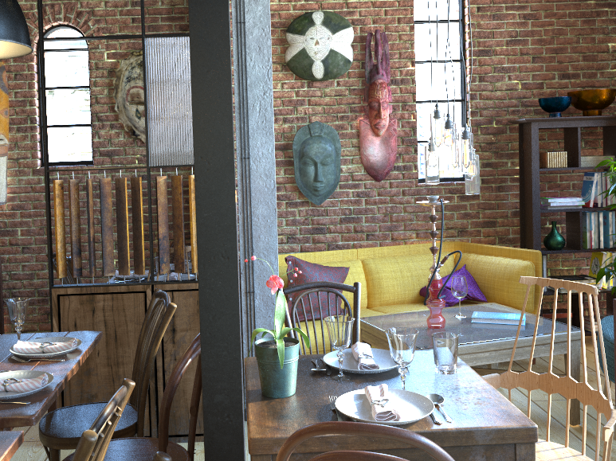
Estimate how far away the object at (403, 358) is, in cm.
206.3
